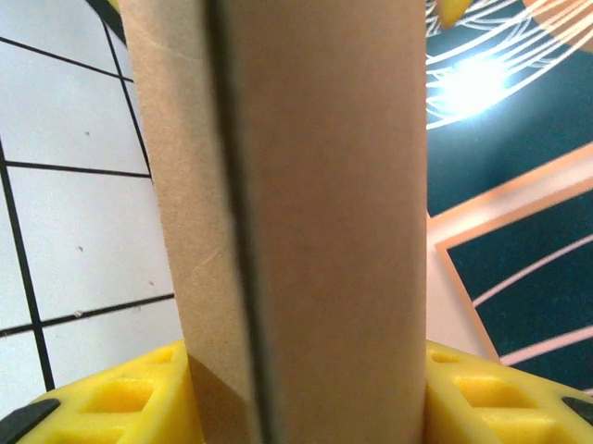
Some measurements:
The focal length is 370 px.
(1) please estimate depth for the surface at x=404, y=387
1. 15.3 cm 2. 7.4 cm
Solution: 2. 7.4 cm
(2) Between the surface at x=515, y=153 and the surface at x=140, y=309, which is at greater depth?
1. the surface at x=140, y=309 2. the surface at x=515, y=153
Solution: 2. the surface at x=515, y=153
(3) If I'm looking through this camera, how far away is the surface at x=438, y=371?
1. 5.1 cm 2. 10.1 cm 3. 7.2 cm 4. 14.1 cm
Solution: 3. 7.2 cm
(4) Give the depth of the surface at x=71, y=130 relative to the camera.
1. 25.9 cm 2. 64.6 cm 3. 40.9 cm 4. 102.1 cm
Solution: 1. 25.9 cm
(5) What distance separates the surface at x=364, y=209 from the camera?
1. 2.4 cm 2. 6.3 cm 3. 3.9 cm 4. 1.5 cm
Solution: 2. 6.3 cm
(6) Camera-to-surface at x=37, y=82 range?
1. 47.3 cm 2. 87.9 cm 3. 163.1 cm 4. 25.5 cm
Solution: 4. 25.5 cm
